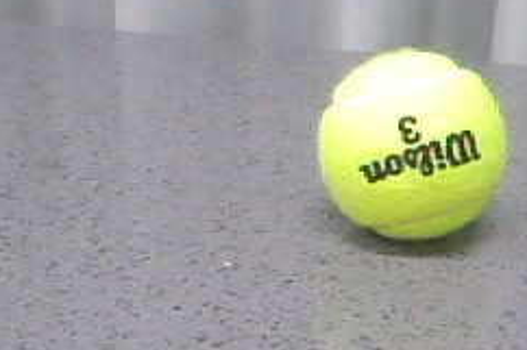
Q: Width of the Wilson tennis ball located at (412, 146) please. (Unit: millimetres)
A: Just about 64mm.
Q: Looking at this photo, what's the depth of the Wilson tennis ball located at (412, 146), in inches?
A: Estimated at 13.7in.
